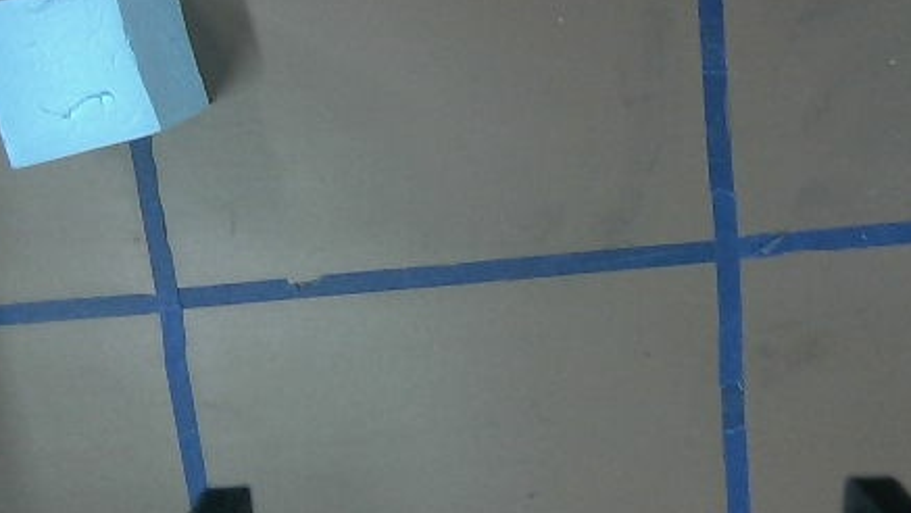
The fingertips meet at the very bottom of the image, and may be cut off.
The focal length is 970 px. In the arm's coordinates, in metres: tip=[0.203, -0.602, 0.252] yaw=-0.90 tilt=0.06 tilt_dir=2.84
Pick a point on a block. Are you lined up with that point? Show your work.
Block: at (84, 59)
Going straight down, the gripper lands at: (531, 202)
Gap right in the image ≈ -0.160 m
Gap up in the image ≈ 0.067 m
Image right, in the arm's axes = (cos(yaw), sin(yaw)) = (cos(-0.90), sin(-0.90)) = (0.622, -0.783)
Image up, in the arm's axes = (-sin(yaw), cos(yaw)) = (0.783, 0.622)
Move = gap right × image right + gap up × image up = -0.160 × (0.622, -0.783) + 0.067 × (0.783, 0.622) = (-0.047, 0.167) m
New position = tip + move = (0.203, -0.602) + (-0.047, 0.167) = (0.156, -0.435) m
Length of the move = √((-0.047)² + 0.167²) = 0.173 m
Lined up (within 0.02 m)? 0.173 ≥ 0.02, so no
